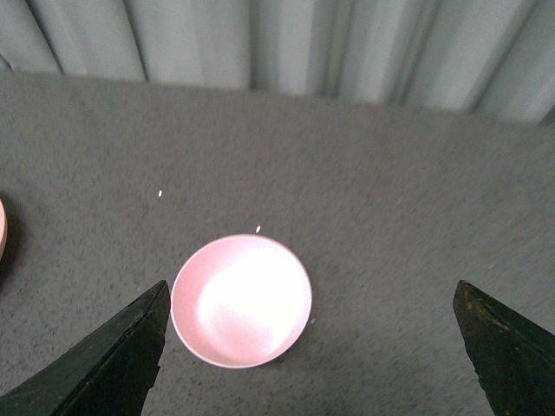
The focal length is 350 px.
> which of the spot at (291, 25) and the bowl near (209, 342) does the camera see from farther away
The spot at (291, 25).
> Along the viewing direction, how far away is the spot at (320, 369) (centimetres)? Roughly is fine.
~30 cm.
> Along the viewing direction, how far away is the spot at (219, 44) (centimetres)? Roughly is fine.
~50 cm.
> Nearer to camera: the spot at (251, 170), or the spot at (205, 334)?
The spot at (205, 334).
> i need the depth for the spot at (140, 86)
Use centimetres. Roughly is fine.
~56 cm.
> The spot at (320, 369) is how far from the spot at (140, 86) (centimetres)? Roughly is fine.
~51 cm.
